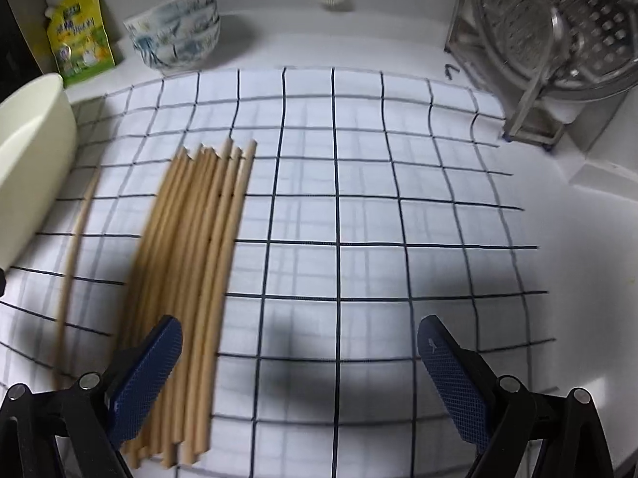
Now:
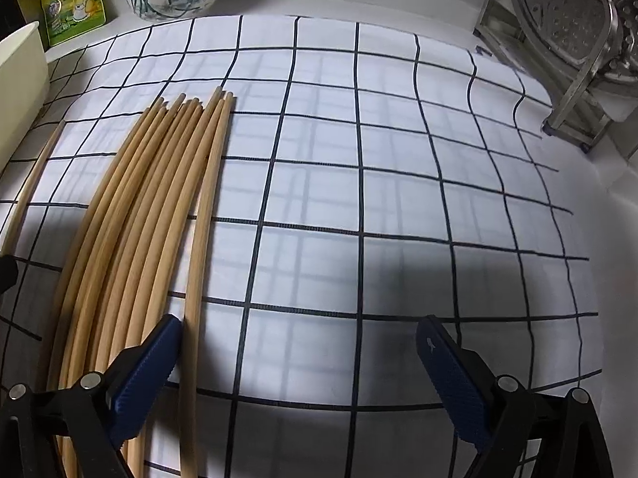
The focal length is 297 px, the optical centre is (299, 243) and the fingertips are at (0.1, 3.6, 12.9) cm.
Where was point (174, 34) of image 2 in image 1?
[184, 86]
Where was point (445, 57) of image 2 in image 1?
[406, 91]
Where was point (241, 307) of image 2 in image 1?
[259, 298]
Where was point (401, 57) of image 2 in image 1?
[370, 96]
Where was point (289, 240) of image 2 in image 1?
[288, 251]
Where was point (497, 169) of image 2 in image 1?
[449, 183]
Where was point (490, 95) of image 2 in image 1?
[448, 118]
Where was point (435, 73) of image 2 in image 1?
[399, 105]
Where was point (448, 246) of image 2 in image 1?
[403, 247]
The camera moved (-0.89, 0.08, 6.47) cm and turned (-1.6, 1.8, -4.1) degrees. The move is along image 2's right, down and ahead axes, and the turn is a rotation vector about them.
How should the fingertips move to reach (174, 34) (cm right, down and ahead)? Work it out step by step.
In image 1: (184, 86)
Lens distortion: too large to triangulate
Depth by eye ~ 19.9 cm
Right of the camera ~ -11.1 cm
Down from the camera ~ -18.7 cm
From the fingertips = (right, down, depth) - fingertips = (-11.1, -18.7, 19.9) - (0.1, 3.6, 12.9) = (-11.2, -22.3, 7.0) cm
Between the fingers? no
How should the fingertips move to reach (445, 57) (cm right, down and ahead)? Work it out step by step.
In image 1: (406, 91)
Lens distortion: too large to triangulate
Depth by eye ~ 17.6 cm
Right of the camera ~ 11.3 cm
Down from the camera ~ -14.5 cm
From the fingertips = (right, down, depth) - fingertips = (11.3, -14.5, 17.6) - (0.1, 3.6, 12.9) = (11.2, -18.1, 4.7) cm
Between the fingers? no
